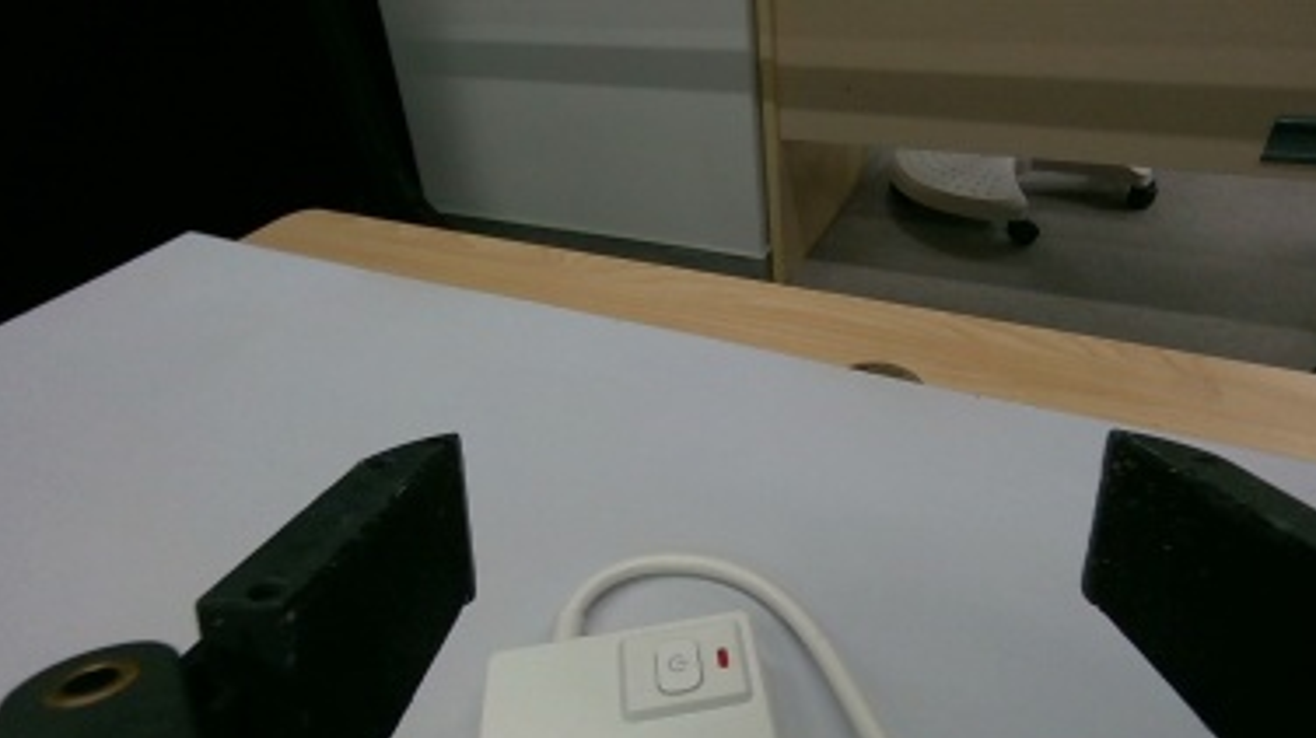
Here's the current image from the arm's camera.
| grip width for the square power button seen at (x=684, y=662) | 2.5 centimeters |
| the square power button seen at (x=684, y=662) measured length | 3.7 centimeters |
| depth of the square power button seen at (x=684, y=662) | 23.2 centimeters |
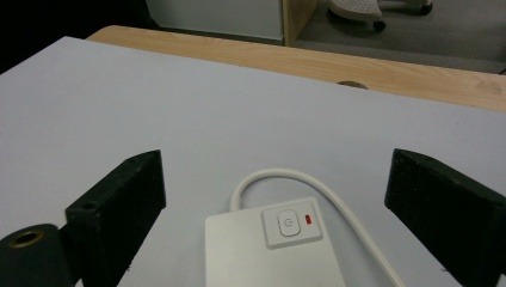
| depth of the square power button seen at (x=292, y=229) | 17.7 centimeters |
